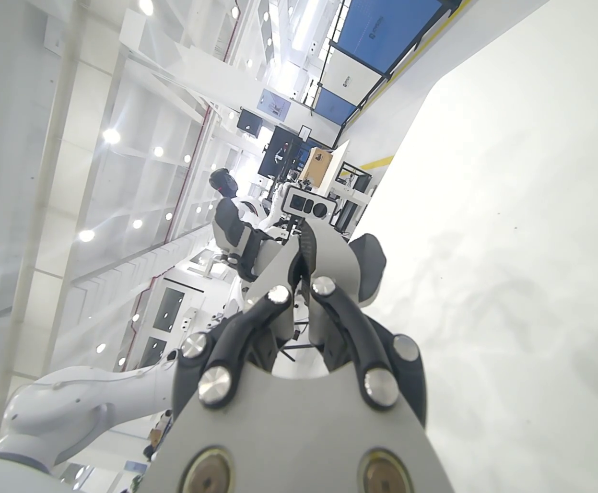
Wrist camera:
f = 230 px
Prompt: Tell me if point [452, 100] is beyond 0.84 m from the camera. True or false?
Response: False.

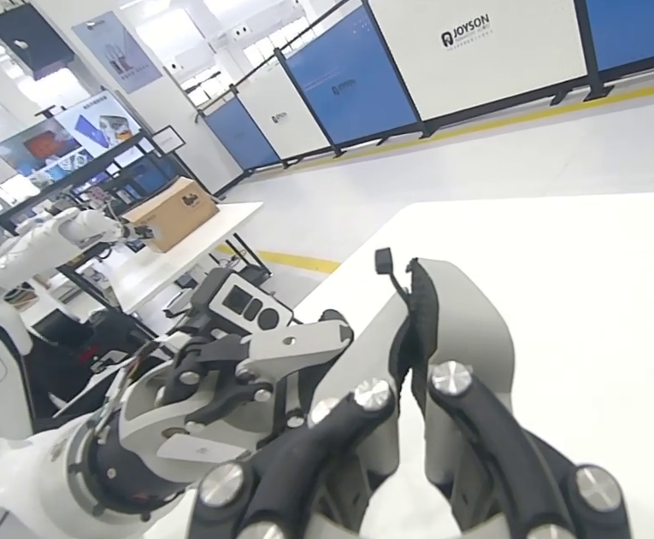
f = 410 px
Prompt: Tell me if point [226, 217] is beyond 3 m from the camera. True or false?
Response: False.

